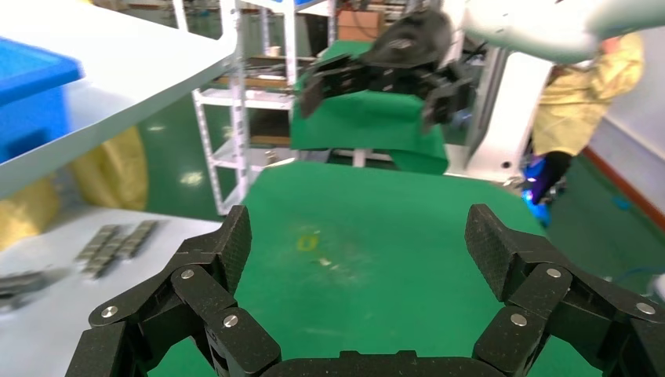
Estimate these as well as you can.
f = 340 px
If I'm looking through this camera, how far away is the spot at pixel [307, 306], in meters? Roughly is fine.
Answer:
0.48 meters from the camera.
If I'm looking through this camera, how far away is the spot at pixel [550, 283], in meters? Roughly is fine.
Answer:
0.10 meters from the camera.
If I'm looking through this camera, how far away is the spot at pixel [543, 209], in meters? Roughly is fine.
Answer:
2.14 meters from the camera.
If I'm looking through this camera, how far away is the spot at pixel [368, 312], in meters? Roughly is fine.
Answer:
0.48 meters from the camera.
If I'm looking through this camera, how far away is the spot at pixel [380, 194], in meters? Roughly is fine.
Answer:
0.73 meters from the camera.
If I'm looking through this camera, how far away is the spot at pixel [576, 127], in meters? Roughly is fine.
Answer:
1.81 meters from the camera.
